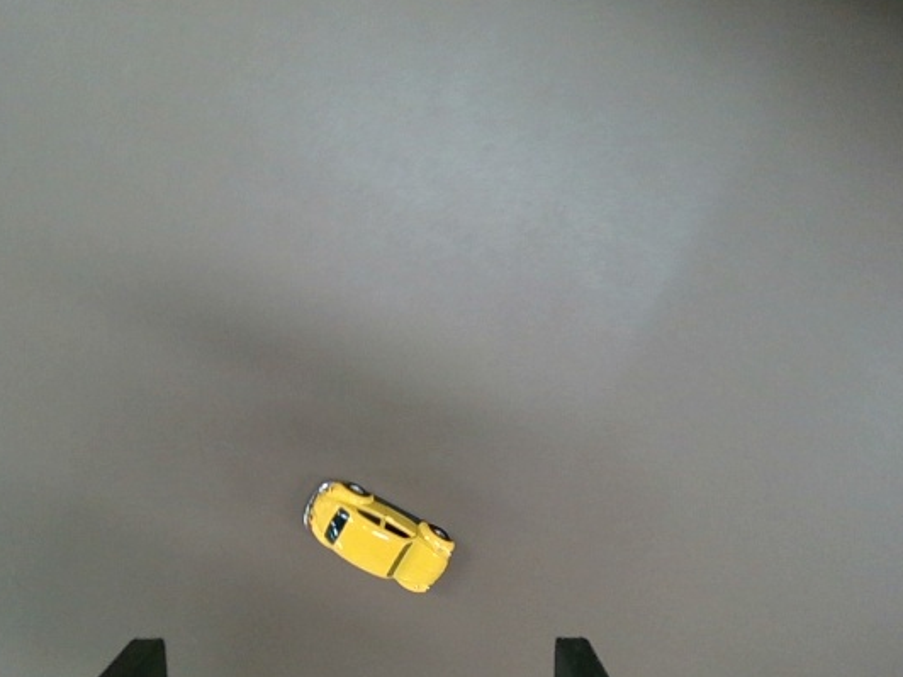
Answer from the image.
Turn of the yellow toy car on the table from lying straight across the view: 32 degrees
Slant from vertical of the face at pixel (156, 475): 90 degrees
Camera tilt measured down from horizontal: 82 degrees
